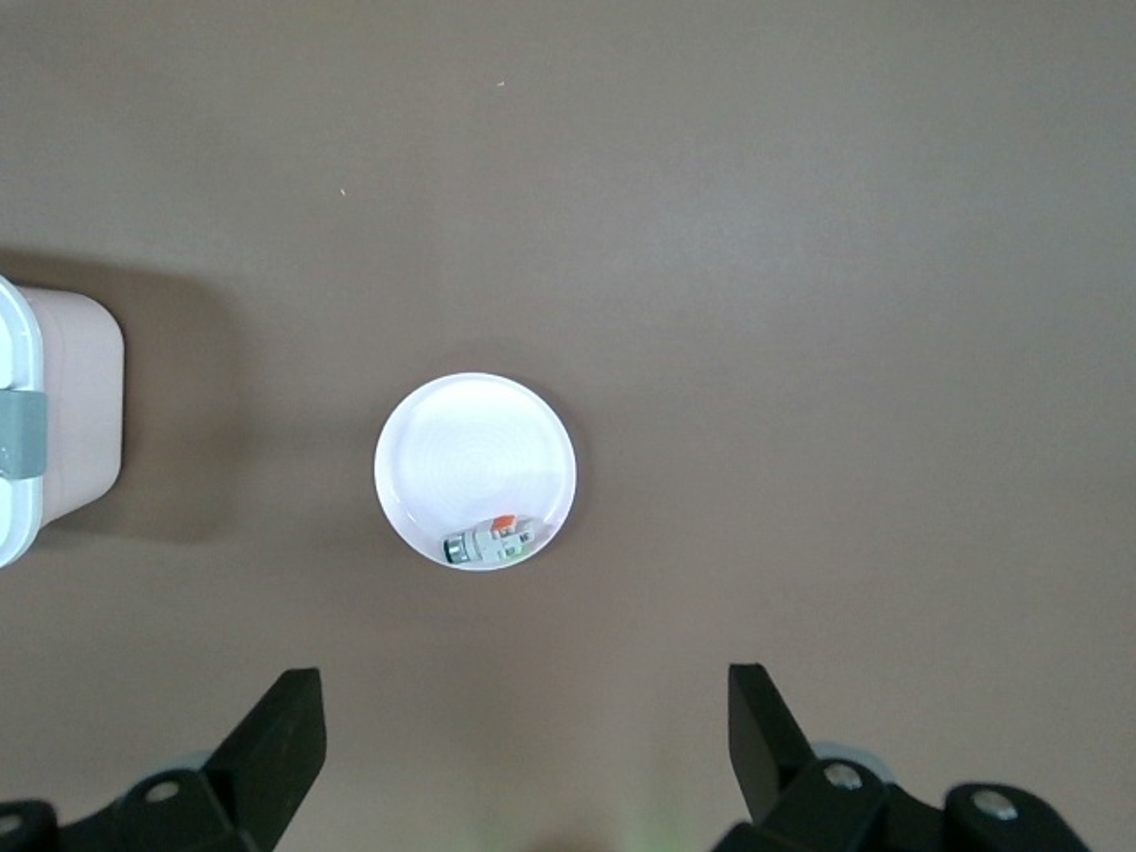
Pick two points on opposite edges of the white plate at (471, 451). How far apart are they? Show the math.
True size ≈ 18.2 cm
Opposite edges: (375, 471), (574, 471)
Size in pixels = 574 - 375 = 199 px
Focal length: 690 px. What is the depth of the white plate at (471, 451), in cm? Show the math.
Depth = focal length × true size / size in pixels = 690 × 18.2 / 199 = 63.1 cm
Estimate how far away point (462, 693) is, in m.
0.68
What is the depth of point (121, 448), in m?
0.65
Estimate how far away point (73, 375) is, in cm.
55.4
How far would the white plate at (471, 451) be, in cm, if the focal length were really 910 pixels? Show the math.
Depth = focal length × true size / size in pixels = 910 × 18.2 / 199 = 83.2 cm
